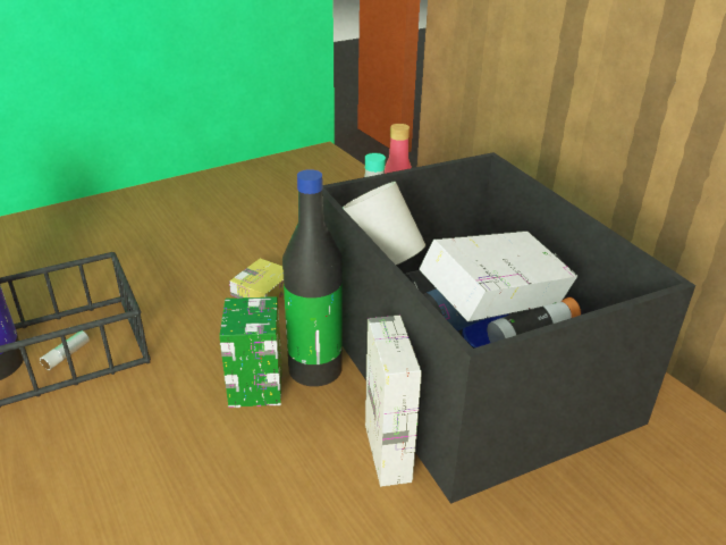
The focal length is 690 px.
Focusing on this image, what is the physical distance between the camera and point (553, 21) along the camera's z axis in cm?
133.4

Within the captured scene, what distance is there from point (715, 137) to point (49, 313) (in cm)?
110.2

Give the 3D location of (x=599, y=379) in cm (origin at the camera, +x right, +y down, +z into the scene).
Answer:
(27.2, 12.3, 78.8)

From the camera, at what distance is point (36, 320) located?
1.042 meters

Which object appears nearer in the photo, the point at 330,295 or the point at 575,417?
the point at 575,417

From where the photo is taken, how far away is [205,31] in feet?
4.487

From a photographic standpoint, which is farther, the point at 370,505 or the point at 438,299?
the point at 438,299

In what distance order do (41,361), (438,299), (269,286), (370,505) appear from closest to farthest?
(370,505)
(438,299)
(41,361)
(269,286)

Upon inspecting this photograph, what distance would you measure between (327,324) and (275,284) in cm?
23.1

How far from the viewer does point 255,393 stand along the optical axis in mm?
898

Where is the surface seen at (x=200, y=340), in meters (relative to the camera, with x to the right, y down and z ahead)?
(-0.243, 0.101, 1.024)

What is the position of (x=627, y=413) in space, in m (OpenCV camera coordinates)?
(0.331, 0.177, 0.858)

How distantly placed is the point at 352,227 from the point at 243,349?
205mm

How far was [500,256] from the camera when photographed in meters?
0.808

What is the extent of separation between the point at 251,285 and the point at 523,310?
1.474 ft

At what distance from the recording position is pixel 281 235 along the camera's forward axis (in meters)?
1.281

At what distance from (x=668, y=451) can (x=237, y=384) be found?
550mm

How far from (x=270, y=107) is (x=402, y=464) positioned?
97.5 centimetres

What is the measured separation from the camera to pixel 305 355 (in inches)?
36.03

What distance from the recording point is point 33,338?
87.4 centimetres

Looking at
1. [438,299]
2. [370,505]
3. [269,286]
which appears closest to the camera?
[370,505]

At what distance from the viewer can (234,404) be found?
2.972ft

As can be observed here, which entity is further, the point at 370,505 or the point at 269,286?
the point at 269,286
